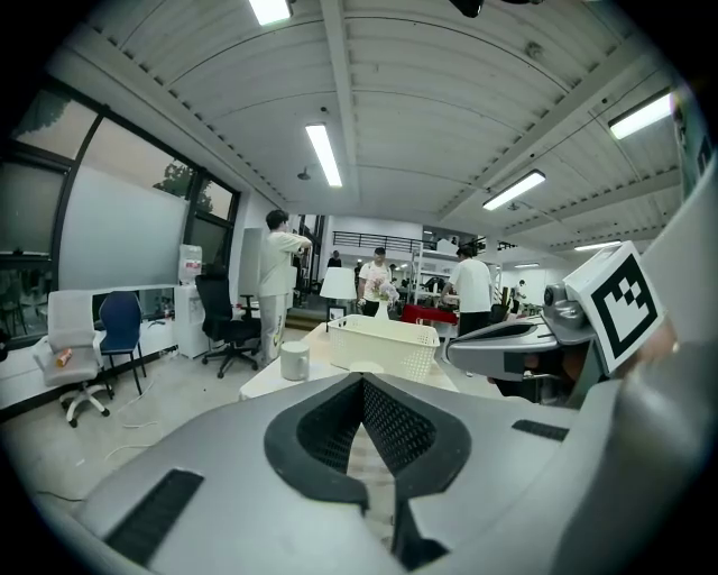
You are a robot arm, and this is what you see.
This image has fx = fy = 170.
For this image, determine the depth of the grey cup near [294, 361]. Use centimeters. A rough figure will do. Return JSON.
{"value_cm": 42}
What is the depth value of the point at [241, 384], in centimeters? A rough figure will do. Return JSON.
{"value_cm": 131}
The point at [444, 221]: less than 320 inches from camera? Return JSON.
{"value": true}
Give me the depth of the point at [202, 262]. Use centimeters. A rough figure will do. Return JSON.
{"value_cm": 214}
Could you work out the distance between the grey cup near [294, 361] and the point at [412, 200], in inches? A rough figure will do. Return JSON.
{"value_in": 146}
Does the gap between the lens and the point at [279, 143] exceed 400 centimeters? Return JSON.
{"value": false}
